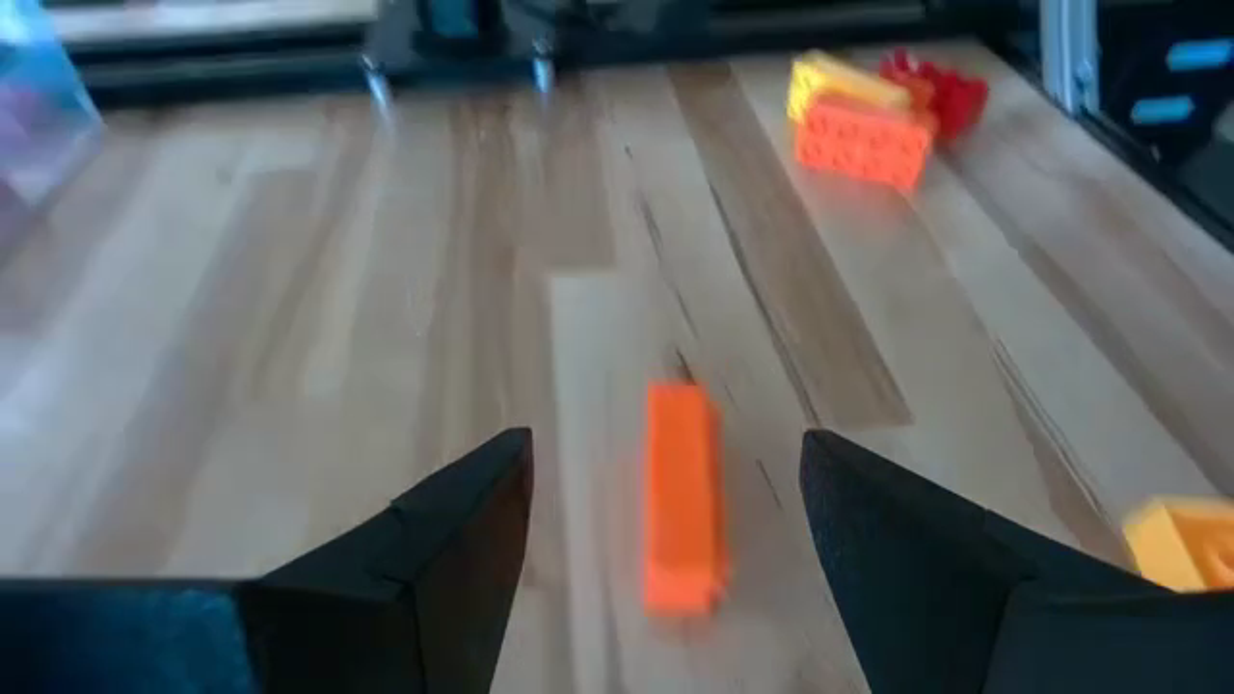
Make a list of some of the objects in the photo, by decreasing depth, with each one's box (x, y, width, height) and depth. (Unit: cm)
red block: [879, 48, 110, 93]; 35.6 cm
yellow block: [787, 52, 125, 69]; 34.4 cm
orange block: [794, 94, 141, 99]; 32.7 cm
yellow block: [1124, 499, 110, 93]; 17.7 cm
orange block: [644, 382, 85, 233]; 17.3 cm

